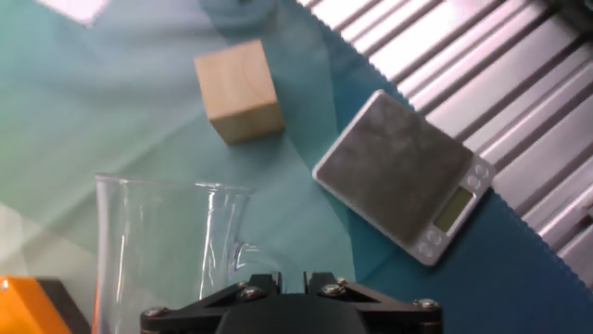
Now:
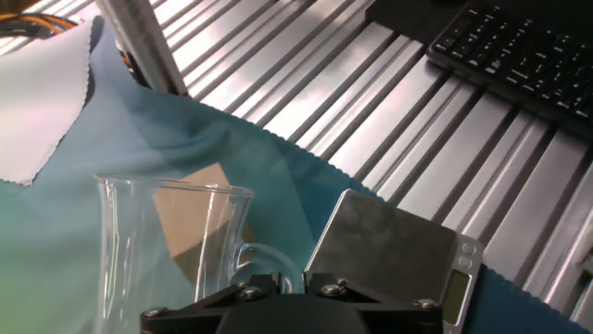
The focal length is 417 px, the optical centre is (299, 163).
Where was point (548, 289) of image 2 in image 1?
[546, 223]
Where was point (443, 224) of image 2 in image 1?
[464, 143]
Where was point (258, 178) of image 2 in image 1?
[297, 63]
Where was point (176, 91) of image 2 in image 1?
out of view
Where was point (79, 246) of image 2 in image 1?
[127, 94]
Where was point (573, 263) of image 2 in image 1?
[580, 206]
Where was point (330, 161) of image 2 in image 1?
[371, 60]
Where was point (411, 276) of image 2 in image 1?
[418, 184]
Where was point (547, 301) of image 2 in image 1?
[540, 233]
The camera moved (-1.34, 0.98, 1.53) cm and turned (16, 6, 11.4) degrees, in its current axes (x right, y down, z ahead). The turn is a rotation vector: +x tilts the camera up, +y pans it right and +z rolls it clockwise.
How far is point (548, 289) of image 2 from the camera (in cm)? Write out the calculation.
Match in image 1: (546, 223)
Lens distortion: small
Corrected for the turn = (546, 223) rotated by (-16, -6, -11.4) degrees = (522, 294)
Shift in x = 522 − 548 = -26 px
Pixels from centre = 522 − 299 = 223 px
Depth = (focal length × move right − pixels from centre × move ahead) / shift = (417 × (-1.34) − 223 × 1.53) / (-26) = (-558.78 − 341.19) / (-26) = -899.97 / (-26) = 34.6 cm
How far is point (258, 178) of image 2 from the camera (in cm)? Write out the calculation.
Match in image 1: (297, 63)
Lens distortion: small
Corrected for the turn = (297, 63) rotated by (-16, -6, -11.4) degrees = (246, 187)
Shift in x = 246 − 258 = -12 px
Pixels from centre = 246 − 299 = -53 px
Depth = (focal length × move right − pixels from centre × move ahead) / shift = (417 × (-1.34) − (-53) × 1.53) / (-12) = (-558.78 − (-81.09)) / (-12) = -477.69 / (-12) = 39.8 cm
